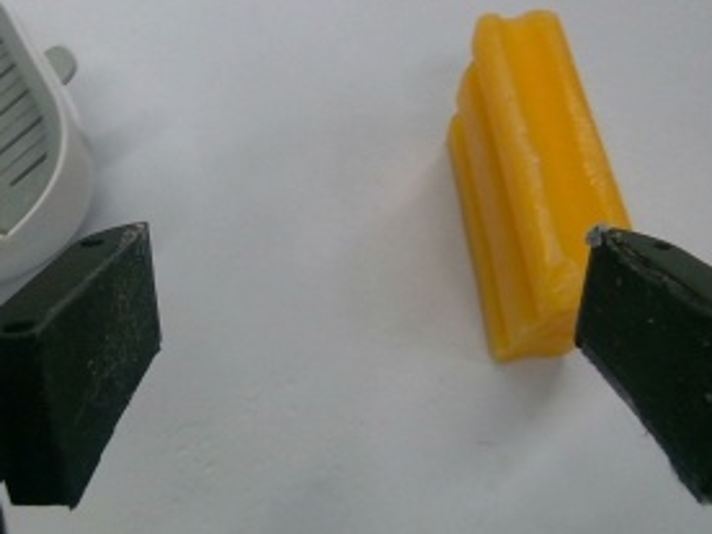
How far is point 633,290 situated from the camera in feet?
0.296

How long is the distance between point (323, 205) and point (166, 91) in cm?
10.1

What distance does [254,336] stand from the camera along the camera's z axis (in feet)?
0.718

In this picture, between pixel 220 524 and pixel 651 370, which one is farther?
pixel 220 524

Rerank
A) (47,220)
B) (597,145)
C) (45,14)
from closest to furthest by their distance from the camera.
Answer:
(597,145) < (47,220) < (45,14)

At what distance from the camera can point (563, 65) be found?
0.186 meters

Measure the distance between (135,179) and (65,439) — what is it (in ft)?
0.646

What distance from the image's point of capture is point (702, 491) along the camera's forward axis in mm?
77

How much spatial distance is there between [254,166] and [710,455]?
21.1 centimetres

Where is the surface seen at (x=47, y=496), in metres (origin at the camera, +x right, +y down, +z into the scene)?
(-0.042, 0.031, 0.073)

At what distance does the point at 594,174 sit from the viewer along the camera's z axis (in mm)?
168

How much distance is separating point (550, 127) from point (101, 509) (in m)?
0.198

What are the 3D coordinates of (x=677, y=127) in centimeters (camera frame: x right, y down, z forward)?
(14.5, -6.3, 25.9)

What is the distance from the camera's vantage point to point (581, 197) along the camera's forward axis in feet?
0.539

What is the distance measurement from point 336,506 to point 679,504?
11.8cm

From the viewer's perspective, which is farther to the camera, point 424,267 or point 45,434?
point 424,267

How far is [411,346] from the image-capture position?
0.714 ft

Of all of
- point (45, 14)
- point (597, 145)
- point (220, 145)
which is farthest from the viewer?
point (45, 14)

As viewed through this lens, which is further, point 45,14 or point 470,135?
point 45,14

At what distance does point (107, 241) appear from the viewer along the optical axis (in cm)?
9.3

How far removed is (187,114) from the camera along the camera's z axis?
0.263m

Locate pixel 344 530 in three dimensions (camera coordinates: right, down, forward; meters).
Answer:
(-0.004, 0.090, 0.191)

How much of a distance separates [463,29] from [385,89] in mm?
54
